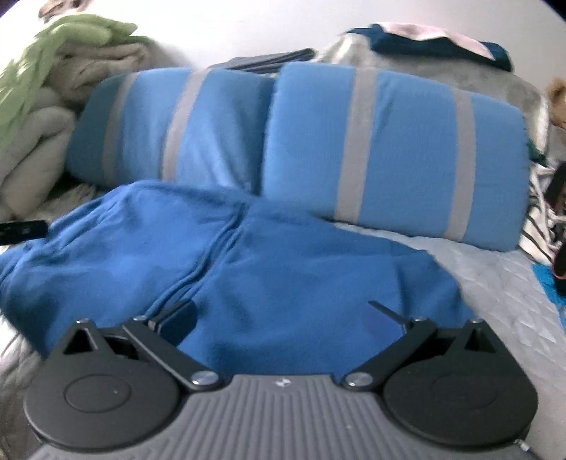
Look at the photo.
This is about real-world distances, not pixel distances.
> How far is it from pixel (227, 206) over to pixel (361, 345)? No need to be exact. Tell me briefly.
Best guess: 25 centimetres.
> How distant is pixel (372, 241) from pixel (264, 308)? No need to be exact. Tell me briefly.
Estimated: 18 centimetres.
> depth from camera for pixel (361, 345)
No need to be exact. Tell me briefly.
18 centimetres, roughly.
> pixel (372, 241) or pixel (111, 62) nearer to camera
Answer in a sentence.
I'd say pixel (372, 241).
> camera distance: pixel (135, 221) less than pixel (227, 206)?
yes
> Determine the distance from pixel (186, 202) to pixel (135, 221). No need to be exact. Tell me briefly.
Approximately 7 centimetres.
> Let me know the depth of pixel (264, 308). No need to be exact. Tell me briefly.
Somewhere near 22 centimetres.
> Compute the depth of pixel (186, 202) in camera coordinates. No need to be exact. Tell me briefly.
34 centimetres or so.
